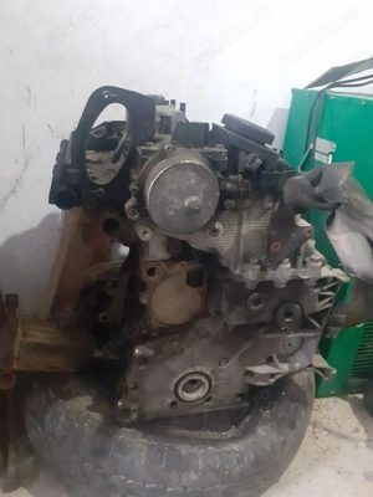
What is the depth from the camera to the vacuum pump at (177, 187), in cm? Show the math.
Edges: (181, 150), (181, 234)
True span across the line of sight: about 11.0 cm
Span in the image = 234 - 150 = 84 px
Focal length: about 390 px
Depth = focal length * true span / span in the image = 390 * 11.0 / 84 = 51.1 cm
